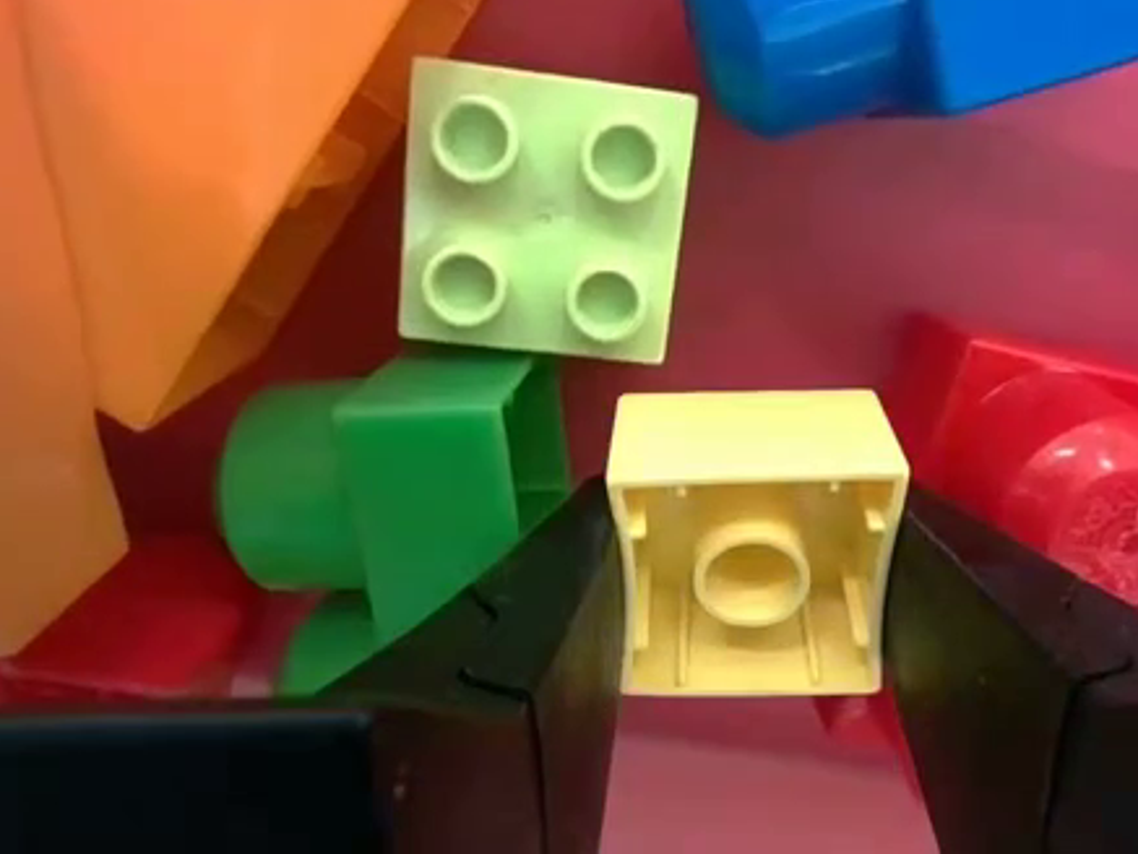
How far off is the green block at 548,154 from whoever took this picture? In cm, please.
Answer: 9.6 centimetres
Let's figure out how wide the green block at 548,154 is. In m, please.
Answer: 0.031 metres
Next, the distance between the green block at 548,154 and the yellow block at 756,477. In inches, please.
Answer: 1.7 inches
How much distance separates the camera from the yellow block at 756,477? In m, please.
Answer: 0.091 metres
